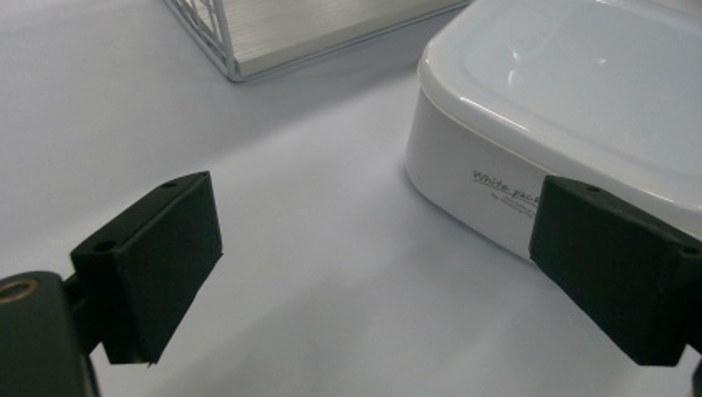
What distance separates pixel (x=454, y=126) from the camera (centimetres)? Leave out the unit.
13.4
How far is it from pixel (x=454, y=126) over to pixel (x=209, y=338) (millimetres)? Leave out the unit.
118
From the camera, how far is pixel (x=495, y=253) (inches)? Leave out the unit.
6.2
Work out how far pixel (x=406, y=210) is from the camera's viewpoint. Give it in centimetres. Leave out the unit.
16.6
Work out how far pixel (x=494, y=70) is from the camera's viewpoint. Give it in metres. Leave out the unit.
0.139
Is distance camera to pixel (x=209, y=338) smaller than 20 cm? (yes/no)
Yes
